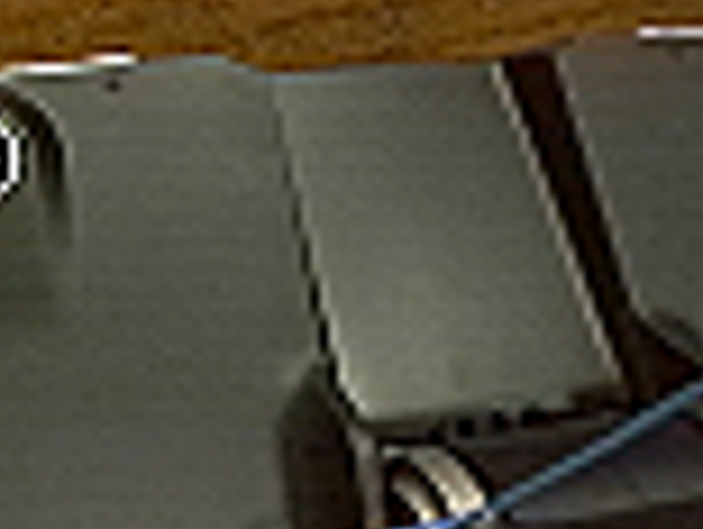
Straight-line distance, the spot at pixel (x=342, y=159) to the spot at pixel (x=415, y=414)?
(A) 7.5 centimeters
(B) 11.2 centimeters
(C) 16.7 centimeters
(C) 16.7 centimeters
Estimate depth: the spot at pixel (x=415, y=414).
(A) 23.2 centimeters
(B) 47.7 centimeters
(B) 47.7 centimeters
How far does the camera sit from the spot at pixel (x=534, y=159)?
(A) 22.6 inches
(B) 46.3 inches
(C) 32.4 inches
(A) 22.6 inches
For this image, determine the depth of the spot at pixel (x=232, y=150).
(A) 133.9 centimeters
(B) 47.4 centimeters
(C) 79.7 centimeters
(B) 47.4 centimeters
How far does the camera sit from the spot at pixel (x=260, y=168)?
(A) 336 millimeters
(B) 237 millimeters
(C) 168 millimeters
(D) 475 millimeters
(D) 475 millimeters
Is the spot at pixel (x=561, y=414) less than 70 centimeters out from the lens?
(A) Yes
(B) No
(A) Yes
